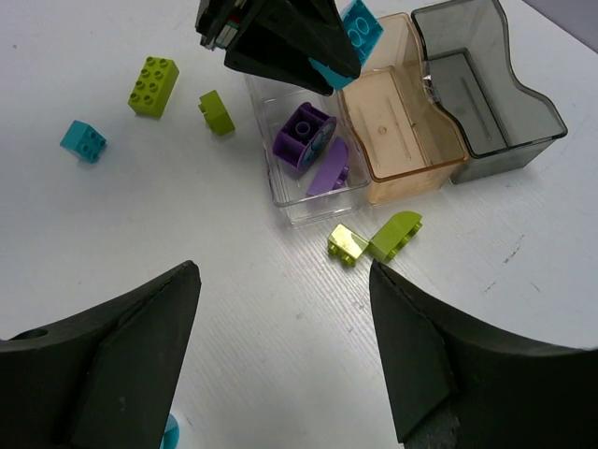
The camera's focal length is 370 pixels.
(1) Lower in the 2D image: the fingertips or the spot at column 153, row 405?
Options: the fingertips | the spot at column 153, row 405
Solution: the spot at column 153, row 405
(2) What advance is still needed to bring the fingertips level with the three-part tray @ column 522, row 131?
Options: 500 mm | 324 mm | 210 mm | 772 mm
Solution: 210 mm
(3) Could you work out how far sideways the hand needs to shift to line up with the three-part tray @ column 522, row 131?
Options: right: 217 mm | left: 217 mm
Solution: right: 217 mm
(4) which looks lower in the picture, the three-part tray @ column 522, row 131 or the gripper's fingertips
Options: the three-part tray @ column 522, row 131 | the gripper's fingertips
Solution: the gripper's fingertips
